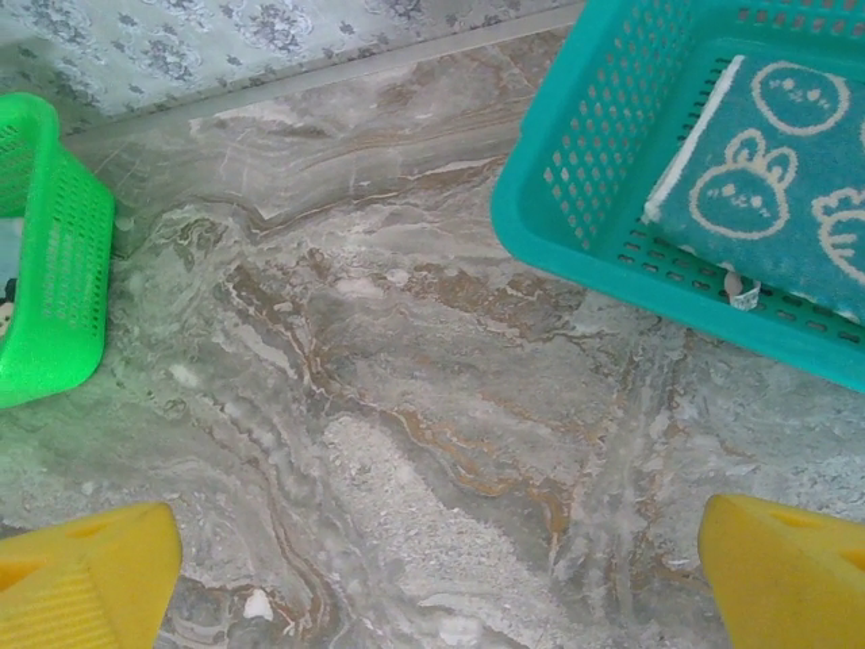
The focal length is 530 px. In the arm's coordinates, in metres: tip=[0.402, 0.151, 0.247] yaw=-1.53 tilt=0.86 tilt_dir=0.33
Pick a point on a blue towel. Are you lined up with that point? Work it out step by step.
Blue towel: pixel (761, 192)
Spot straight below the gripper: (569, 528)
Error right in the image ≈ 0.126 m
Error up in the image ≈ 0.168 m
Image right, in the arm's axes = (cos(yaw), sin(yaw)) = (cos(-1.53), sin(-1.53)) = (0.041, -0.999)
Image up, in the arm's axes = (-sin(yaw), cos(yaw)) = (0.999, 0.041)
Move = error right × image right + error up × image up = 0.126 × (0.041, -0.999) + 0.168 × (0.999, 0.041) = (0.173, -0.119) m
Goal = tip + move = (0.402, 0.151) + (0.173, -0.119) = (0.575, 0.032) m
Length of the move = √(0.173² + (-0.119)²) = 0.210 m
Lined up (within 0.02 m)? 0.210 ≥ 0.02, so no
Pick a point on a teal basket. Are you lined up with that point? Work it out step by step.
Teal basket: pixel (631, 77)
Spot straight below the gripper: (569, 528)
Error right in the image ≈ 0.068 m
Error up in the image ≈ 0.235 m
Image right, in the arm's axes = (cos(yaw), sin(yaw)) = (cos(-1.53), sin(-1.53)) = (0.041, -0.999)
Image up, in the arm's axes = (-sin(yaw), cos(yaw)) = (0.999, 0.041)
Move = error right × image right + error up × image up = 0.068 × (0.041, -0.999) + 0.235 × (0.999, 0.041) = (0.238, -0.058) m
Goal = tip + move = (0.402, 0.151) + (0.238, -0.058) = (0.640, 0.093) m
Length of the move = √(0.238² + (-0.058)²) = 0.245 m
Lined up (within 0.02 m)? 0.245 ≥ 0.02, so no
